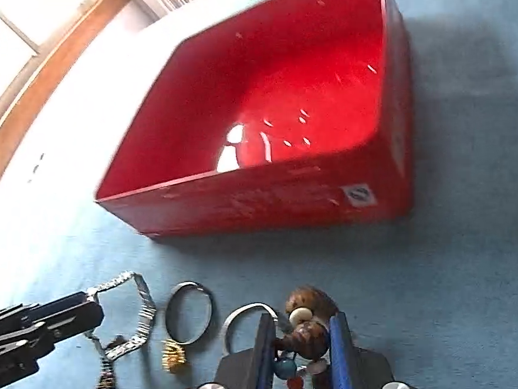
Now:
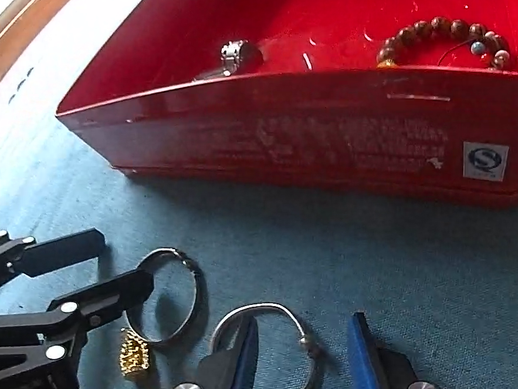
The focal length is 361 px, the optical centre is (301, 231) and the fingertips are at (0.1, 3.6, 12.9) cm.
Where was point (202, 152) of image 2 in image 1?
[201, 217]
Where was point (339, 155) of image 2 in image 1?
[280, 207]
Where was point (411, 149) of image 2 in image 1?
[316, 197]
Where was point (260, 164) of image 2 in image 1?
[238, 219]
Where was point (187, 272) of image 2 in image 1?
[202, 295]
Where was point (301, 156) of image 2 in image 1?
[259, 211]
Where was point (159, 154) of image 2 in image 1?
[173, 221]
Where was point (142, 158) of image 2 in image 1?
[161, 225]
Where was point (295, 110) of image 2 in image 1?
[249, 188]
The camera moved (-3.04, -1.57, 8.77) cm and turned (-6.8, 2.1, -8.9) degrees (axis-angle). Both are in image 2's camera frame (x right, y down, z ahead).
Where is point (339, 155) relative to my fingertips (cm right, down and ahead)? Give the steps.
Same point in image 1: (280, 207)
Lens distortion: small
With the camera's turn undone = (280, 207) rotated by (6.8, -2.1, 8.9) degrees = (274, 159)
Parallax in x = 274 − 339 = -65 px
Pixels from centre = 274 − 301 = -27 px
Depth = (focal length × move right − pixels from centre × move ahead) ÷ parallax = (361 × (-3.04) − (-27) × 8.77) ÷ (-65) = (-1097.44 − (-236.79)) ÷ (-65) = -860.65 ÷ (-65) = 13.2 cm
Right of the camera = (x − centre x) × depth ÷ focal length = (339 − 301) × 13.2 ÷ 361 = 1.4 cm
Down from the camera = (y − centre y) × depth ÷ focal length = (155 − 231) × 13.2 ÷ 361 = -2.8 cm
Offset = (right, down, depth) − fingertips = (1.4, -2.8, 13.2) − (0.1, 3.6, 12.9) = (1.3, -6.4, 0.3) cm
Is that point where the fingertips would close? no
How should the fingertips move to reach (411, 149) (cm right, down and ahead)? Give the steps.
Same point in image 1: (316, 197)
Lens distortion: small
With the camera's turn undone = (316, 197) rotated by (6.8, -2.1, 8.9) degrees = (311, 155)
Parallax in x = 311 − 411 = -100 px
Pixels from centre = 311 − 301 = 10 px
Depth = (focal length × move right − pixels from centre × move ahead) ÷ parallax = (361 × (-3.04) − 10 × 8.77) ÷ (-100) = (-1097.44 − 87.7) ÷ (-100) = -1185.14 ÷ (-100) = 11.9 cm
Right of the camera ≈ 3.8 cm
Down from the camera ≈ -2.8 cm
Offset = (right, down, depth) − fingertips = (3.8, -2.8, 11.9) − (0.1, 3.6, 12.9) = (3.7, -6.4, -1.0) cm
Is that point where the fingertips would close? no
